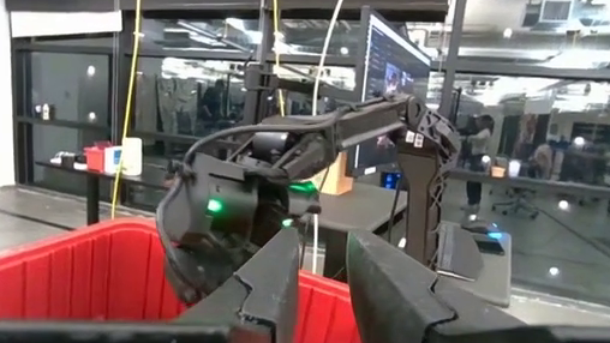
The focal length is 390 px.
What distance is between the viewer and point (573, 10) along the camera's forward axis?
3.14 metres

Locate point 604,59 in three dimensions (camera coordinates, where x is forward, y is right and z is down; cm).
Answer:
(312.0, 230.7, -86.6)

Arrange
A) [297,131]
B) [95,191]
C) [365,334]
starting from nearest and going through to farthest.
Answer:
[365,334], [297,131], [95,191]

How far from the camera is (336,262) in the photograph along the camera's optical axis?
102.2cm

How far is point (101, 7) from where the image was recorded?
390.3 cm

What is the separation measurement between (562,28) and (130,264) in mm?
3693

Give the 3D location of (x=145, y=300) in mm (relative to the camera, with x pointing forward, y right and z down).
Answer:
(579, -245, 198)

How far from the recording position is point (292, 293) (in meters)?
0.08

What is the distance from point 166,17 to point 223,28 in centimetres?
65.9

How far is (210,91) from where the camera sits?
150.79 inches

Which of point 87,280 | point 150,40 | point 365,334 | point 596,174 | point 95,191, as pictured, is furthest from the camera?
point 150,40

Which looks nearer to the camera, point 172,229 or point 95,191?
point 172,229

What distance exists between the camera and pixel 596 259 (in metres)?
3.23

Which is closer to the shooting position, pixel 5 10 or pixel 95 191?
pixel 95 191

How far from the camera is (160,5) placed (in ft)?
11.94

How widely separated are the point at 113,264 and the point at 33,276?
4.77 inches

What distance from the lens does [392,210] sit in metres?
1.15

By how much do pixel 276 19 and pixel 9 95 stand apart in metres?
3.38

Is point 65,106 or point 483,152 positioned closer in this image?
point 483,152

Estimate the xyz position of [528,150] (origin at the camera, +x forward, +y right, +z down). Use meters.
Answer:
(3.316, 1.854, -0.173)

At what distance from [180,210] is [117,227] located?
0.25 m

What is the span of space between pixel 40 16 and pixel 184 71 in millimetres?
1881

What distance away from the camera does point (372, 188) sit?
58.11 inches
